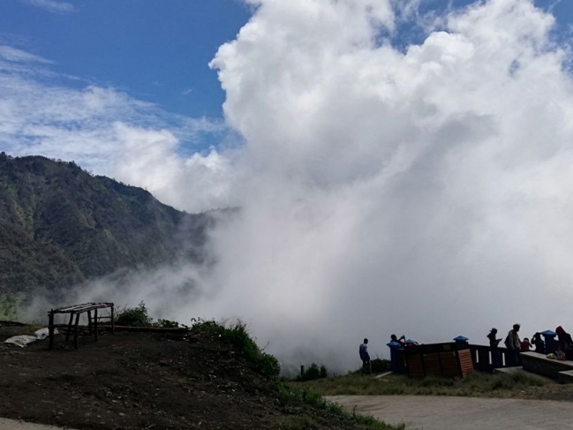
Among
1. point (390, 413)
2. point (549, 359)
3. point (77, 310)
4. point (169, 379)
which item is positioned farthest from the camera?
point (549, 359)

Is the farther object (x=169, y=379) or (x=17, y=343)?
(x=17, y=343)

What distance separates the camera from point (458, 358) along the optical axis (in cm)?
2181

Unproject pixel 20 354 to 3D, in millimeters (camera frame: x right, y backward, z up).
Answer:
(-4896, -10783, -2572)

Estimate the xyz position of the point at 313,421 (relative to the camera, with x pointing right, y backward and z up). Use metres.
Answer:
(0.42, -9.04, -3.17)

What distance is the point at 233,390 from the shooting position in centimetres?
1026

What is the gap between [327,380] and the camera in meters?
25.6

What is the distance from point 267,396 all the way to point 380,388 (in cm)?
1106

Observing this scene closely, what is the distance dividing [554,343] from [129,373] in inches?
773

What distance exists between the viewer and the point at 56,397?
25.1 ft

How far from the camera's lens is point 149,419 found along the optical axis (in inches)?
293

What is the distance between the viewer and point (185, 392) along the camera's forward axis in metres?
9.25

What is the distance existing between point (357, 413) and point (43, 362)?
22.1 ft

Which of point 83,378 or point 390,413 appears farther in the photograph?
point 390,413

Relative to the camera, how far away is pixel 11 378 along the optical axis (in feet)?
27.3

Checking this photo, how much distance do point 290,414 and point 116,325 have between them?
24.9ft

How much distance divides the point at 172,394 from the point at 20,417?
8.37ft

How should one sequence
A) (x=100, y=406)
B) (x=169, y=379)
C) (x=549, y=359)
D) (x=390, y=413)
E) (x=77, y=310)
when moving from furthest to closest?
(x=549, y=359) > (x=390, y=413) > (x=77, y=310) > (x=169, y=379) > (x=100, y=406)

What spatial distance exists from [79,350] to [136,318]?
438 centimetres

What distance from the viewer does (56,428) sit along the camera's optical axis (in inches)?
260

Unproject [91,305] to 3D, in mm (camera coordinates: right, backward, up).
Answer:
(-4286, -12879, -1980)

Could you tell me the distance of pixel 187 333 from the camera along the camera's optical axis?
13.4 m

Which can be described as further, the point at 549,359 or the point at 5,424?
the point at 549,359
